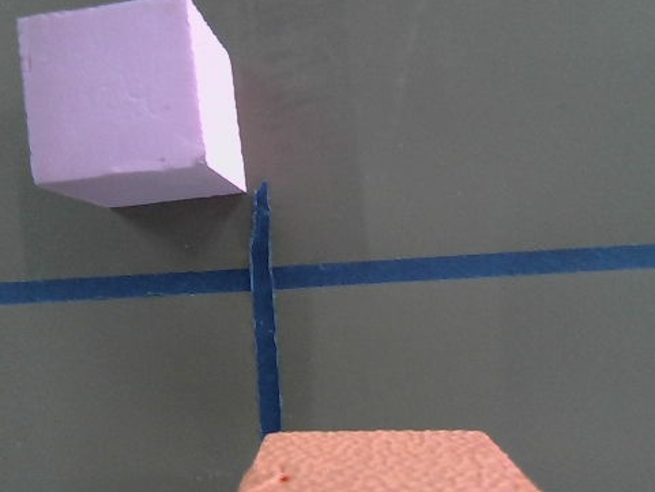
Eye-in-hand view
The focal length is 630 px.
Camera distance of the spot at [376, 281], in mm? No need to be exact. Return JSON. -> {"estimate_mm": 266}
From the camera's point of view, is the spot at [445, 108] more than 400 mm away? Return JSON. -> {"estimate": false}
How far from the camera would you say the spot at [160, 421] is, in mm? No need to be exact. Return JSON. -> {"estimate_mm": 270}
What's the 3D distance the spot at [376, 281] to the spot at [504, 2], in mm? No need to be exact. Return JSON. -> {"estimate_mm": 131}
In this picture, how far from the camera is the spot at [455, 236], in mm? No need to be exact. Return JSON. -> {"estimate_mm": 265}
Looking at this photo, what's the depth of the spot at [302, 201], in mm? No need to be exact. Return JSON. -> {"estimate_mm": 272}
camera to the spot at [494, 241] distance pls
(Unit: mm) No need to be exact. Return JSON. -> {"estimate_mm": 264}
